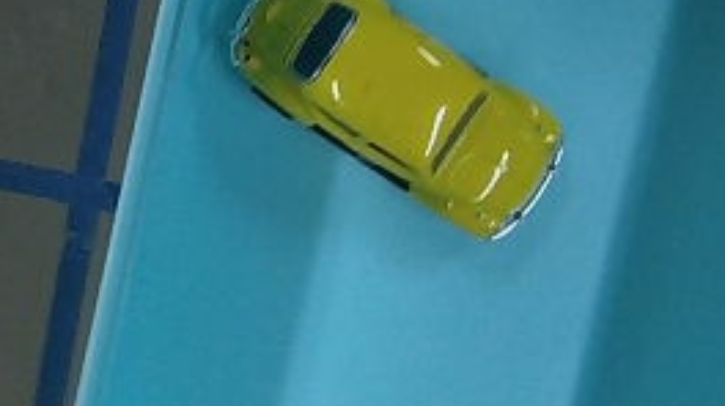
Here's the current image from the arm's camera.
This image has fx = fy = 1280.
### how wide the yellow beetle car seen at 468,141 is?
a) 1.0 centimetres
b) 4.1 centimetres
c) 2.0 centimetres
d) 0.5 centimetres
b

